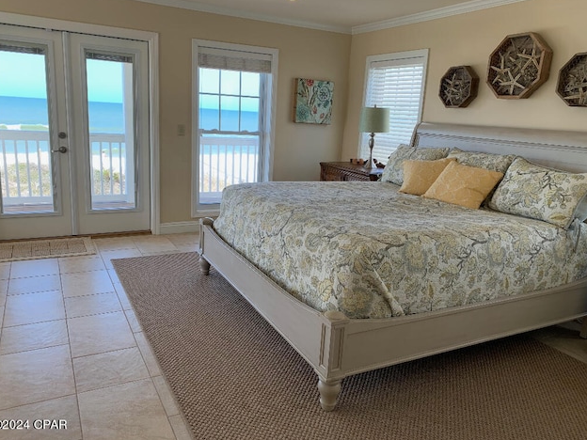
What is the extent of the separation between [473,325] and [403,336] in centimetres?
52

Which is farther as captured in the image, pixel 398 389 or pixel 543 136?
pixel 543 136

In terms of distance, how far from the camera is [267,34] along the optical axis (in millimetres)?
5029

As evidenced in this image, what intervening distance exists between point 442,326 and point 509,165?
158 centimetres

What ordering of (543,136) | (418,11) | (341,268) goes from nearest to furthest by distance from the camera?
(341,268) → (543,136) → (418,11)

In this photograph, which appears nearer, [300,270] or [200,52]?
[300,270]

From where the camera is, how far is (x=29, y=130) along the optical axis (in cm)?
430

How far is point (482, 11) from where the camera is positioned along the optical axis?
3917 mm

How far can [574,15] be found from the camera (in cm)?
328

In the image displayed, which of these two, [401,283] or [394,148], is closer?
[401,283]

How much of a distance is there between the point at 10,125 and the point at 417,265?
3946 mm

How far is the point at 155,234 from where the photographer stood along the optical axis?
497 centimetres

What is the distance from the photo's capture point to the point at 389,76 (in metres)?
5.03

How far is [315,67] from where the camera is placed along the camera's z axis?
5377 mm

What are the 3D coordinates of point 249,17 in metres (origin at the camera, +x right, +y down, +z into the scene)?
(-0.47, -2.17, 4.88)

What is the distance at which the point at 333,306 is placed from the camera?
84.7 inches

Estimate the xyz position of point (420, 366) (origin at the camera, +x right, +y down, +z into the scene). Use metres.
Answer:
(0.74, 0.84, 2.65)

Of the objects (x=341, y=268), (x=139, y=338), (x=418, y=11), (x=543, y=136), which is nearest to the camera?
(x=341, y=268)

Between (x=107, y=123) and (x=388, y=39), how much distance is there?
10.1 feet

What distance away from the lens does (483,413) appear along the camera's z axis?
224cm

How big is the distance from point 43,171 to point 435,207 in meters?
3.67

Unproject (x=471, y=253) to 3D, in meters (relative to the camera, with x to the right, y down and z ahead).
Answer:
(0.94, 0.18, 2.41)

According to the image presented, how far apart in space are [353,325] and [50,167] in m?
3.68
